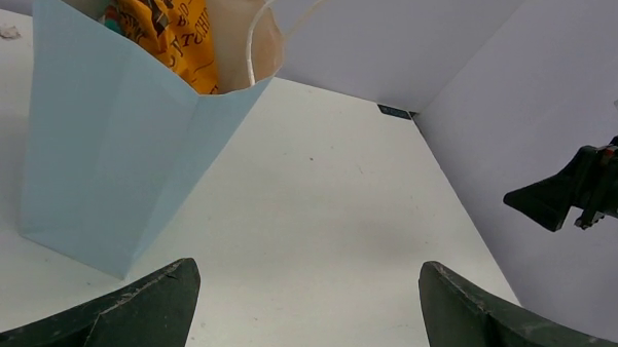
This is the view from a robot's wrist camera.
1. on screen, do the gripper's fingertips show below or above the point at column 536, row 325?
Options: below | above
above
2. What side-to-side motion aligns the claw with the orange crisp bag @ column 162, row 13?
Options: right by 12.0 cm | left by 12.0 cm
left by 12.0 cm
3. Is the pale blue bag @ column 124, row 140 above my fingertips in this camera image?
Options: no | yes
yes
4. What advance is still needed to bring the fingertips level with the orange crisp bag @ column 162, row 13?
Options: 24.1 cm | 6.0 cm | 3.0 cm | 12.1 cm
24.1 cm
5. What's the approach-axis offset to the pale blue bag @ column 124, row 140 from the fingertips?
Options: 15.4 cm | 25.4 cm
15.4 cm
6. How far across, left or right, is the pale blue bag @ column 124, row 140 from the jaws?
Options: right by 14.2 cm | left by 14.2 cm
left by 14.2 cm
